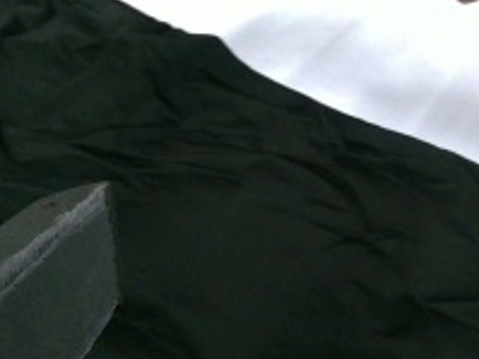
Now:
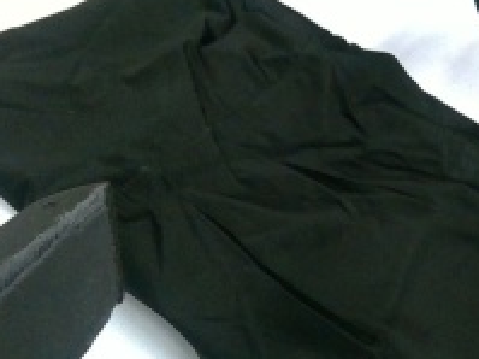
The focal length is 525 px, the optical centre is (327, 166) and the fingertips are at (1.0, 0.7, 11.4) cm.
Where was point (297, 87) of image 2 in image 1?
[108, 73]
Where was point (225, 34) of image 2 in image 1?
[38, 27]
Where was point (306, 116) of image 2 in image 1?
[115, 100]
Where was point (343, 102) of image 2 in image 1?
[154, 83]
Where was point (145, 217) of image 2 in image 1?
out of view
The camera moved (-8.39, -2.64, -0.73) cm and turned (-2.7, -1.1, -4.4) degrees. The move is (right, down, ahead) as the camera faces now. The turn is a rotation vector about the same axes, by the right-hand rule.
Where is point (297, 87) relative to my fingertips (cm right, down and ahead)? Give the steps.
Match in image 1: (108, 73)
Lens distortion: small
Corrected for the turn = (108, 73) rotated by (2.7, 1.1, 4.4) degrees = (126, 32)
Shift in x = 126 - 297 = -171 px
Pixels from centre = 126 - 327 = -201 px
Depth = (focal length * move right - pixels from centre * move ahead) / shift = (525 * (-8.39) - (-201) * (-0.73)) / (-171) = (-4404.75 - 146.73) / (-171) = -4551.48 / (-171) = 26.6 cm
Right of the camera = (x - centre x) * depth / focal length = (297 - 327) * 26.6 / 525 = -1.5 cm
Down from the camera = (y - centre y) * depth / focal length = (87 - 166) * 26.6 / 525 = -4.0 cm
Offset = (right, down, depth) - fingertips = (-1.5, -4.0, 26.6) - (1.0, 0.7, 11.4) = (-2.5, -4.7, 15.2) cm
Would closing now pinch that exact spot? no
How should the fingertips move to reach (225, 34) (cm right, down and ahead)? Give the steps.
Match in image 1: (38, 27)
Lens distortion: small
Corrected for the turn = (38, 27) rotated by (2.7, 1.1, 4.4) degrees = (59, -20)
Shift in x = 59 - 225 = -166 px
Pixels from centre = 59 - 327 = -268 px
Depth = (focal length * move right - pixels from centre * move ahead) / shift = (525 * (-8.39) - (-268) * (-0.73)) / (-166) = (-4404.75 - 195.64) / (-166) = -4600.39 / (-166) = 27.7 cm
Right of the camera = (x - centre x) * depth / focal length = (225 - 327) * 27.7 / 525 = -5.4 cm
Down from the camera = (y - centre y) * depth / focal length = (34 - 166) * 27.7 / 525 = -7.0 cm
Offset = (right, down, depth) - fingertips = (-5.4, -7.0, 27.7) - (1.0, 0.7, 11.4) = (-6.4, -7.7, 16.3) cm
Would closing now pinch that exact spot? no
